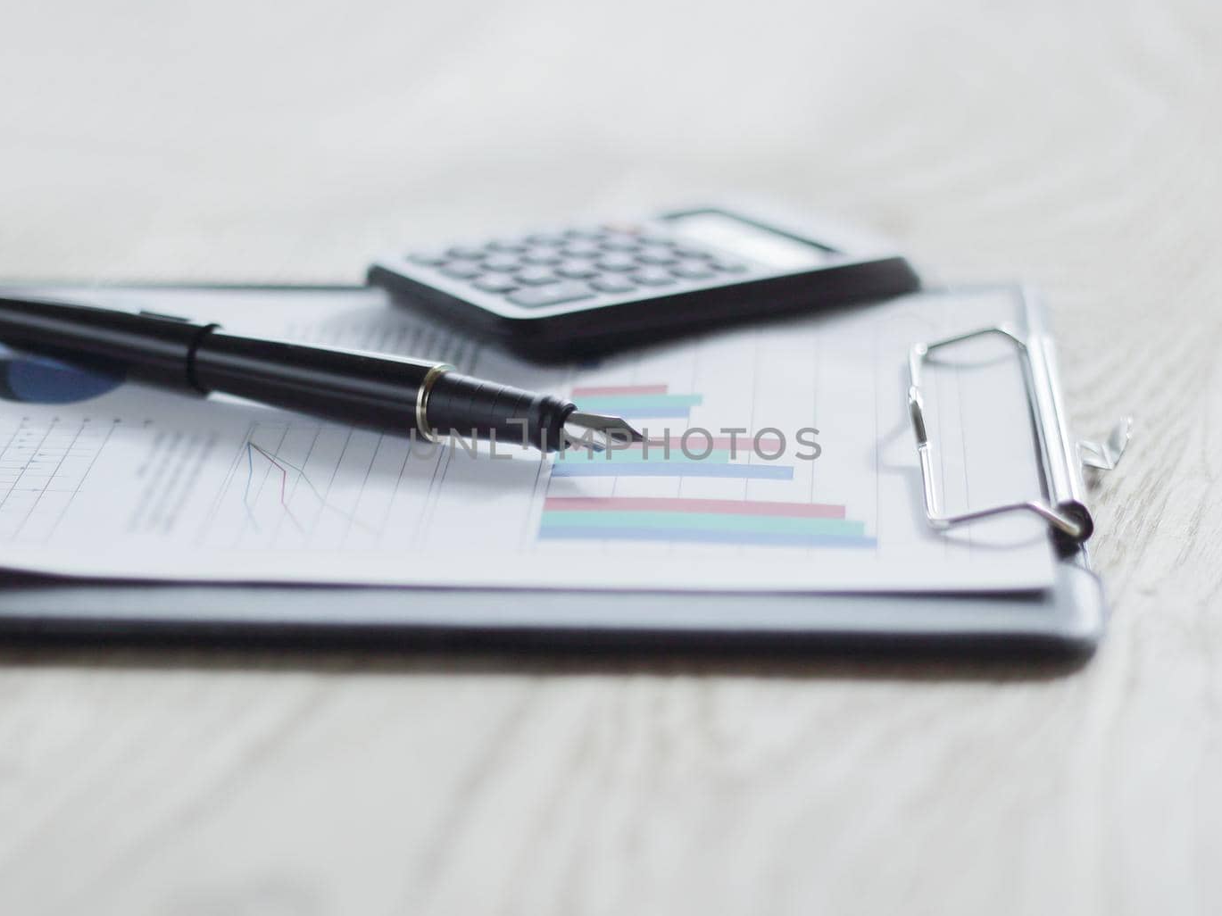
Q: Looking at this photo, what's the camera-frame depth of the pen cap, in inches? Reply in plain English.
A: The pen cap sits about 17.0 inches away.
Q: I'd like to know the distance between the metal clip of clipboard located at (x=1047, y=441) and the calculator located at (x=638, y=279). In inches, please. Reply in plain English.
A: Somewhere around 4.2 inches.
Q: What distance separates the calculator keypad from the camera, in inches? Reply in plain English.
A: 18.1 inches from the camera.
